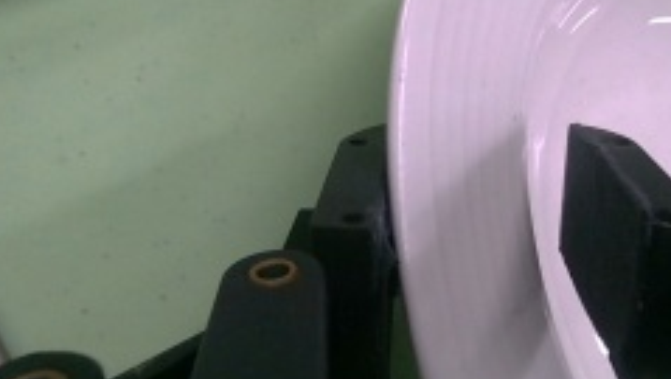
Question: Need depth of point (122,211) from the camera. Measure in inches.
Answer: 4.0 in

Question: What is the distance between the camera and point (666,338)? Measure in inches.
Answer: 2.8 in

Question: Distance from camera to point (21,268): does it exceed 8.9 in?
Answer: no

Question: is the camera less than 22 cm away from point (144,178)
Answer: yes

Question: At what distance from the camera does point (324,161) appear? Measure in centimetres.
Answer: 11.8 cm

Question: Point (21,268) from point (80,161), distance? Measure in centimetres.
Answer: 1.8 cm

